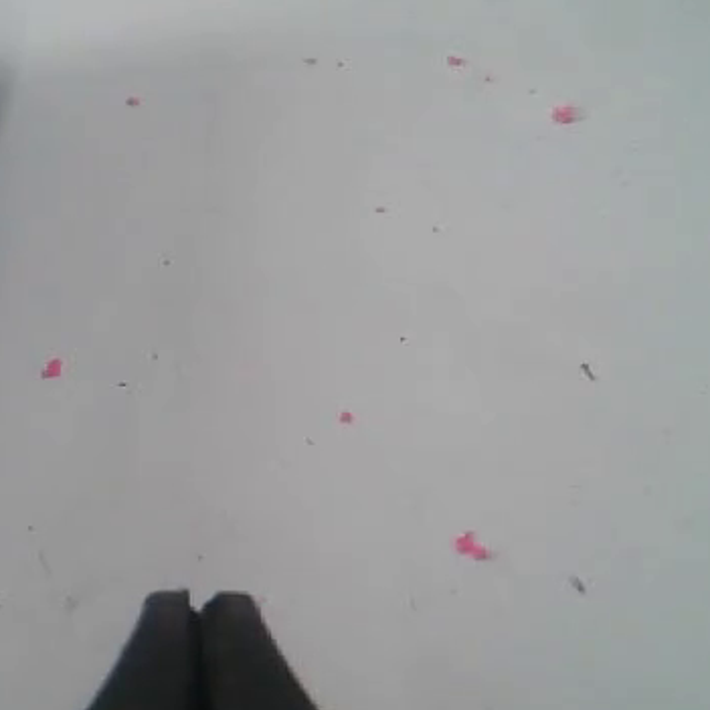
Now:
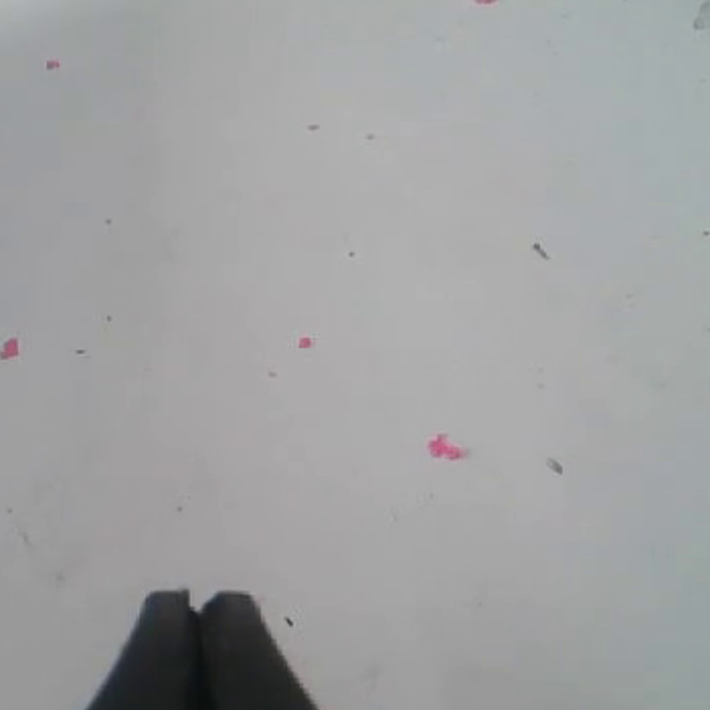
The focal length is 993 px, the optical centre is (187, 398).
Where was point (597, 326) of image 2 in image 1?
[633, 455]
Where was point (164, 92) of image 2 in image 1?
[238, 148]
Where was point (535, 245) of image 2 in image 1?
[582, 365]
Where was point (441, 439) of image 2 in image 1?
[469, 537]
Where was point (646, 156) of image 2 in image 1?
[699, 299]
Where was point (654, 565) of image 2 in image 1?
[661, 700]
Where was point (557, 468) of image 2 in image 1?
[578, 586]
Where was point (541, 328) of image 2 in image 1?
[577, 447]
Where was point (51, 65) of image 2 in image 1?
[131, 102]
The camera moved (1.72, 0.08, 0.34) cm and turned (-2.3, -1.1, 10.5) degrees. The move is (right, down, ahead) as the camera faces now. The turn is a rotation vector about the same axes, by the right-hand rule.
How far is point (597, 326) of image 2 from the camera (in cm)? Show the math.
Match in image 1: (633, 455)
Lens distortion: small
With the camera's turn undone = (633, 455) rotated by (2.3, 1.1, -10.5) degrees = (655, 331)
Disparity in x = 655 - 597 = 58 px
Pixels from centre = 655 - 187 = 468 px
Depth = (focal length × move right - pixels from centre × move ahead) / disparity = (993 × 1.72 - 468 × 0.34) / 58 = (1707.96 - 159.12) / 58 = 1548.84 / 58 = 26.7 cm
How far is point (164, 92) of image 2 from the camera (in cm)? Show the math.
Match in image 1: (238, 148)
Lens distortion: small
With the camera's turn undone = (238, 148) rotated by (2.3, 1.1, -10.5) degrees = (207, 98)
Disparity in x = 207 - 164 = 43 px
Pixels from centre = 207 - 187 = 20 px
Depth = (focal length × move right - pixels from centre × move ahead) / disparity = (993 × 1.72 - 20 × 0.34) / 43 = (1707.96 - 6.8) / 43 = 1701.16 / 43 = 39.6 cm
